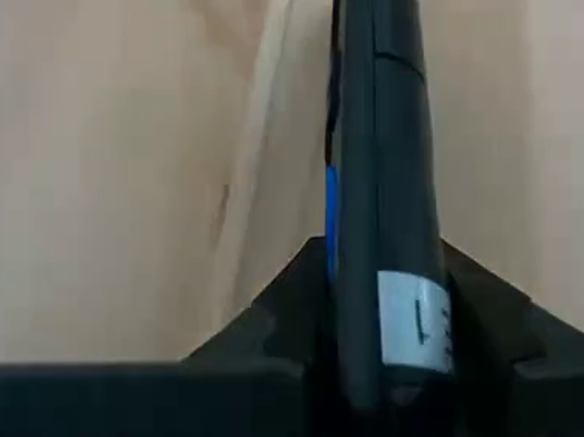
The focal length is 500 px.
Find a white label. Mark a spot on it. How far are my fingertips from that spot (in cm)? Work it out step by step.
Where the fingertips would meet: at (376, 258), depth ≈ 11.0 cm
White label: at (415, 310), depth ≈ 7.0 cm
Ahead = object depth − fingertip depth = 7.0 − 11.0 = -4.0 cm
Right of the fingertips ≈ 0.2 cm
Down from the fingertips ≈ 0.0 cm
Straight-line distance = √(ahead² + right² + down²) = √((-4.0)² + 0.2² + 0.0²) = 4.0 cm
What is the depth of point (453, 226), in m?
0.150
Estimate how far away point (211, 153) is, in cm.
13.5
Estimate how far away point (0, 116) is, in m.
0.122
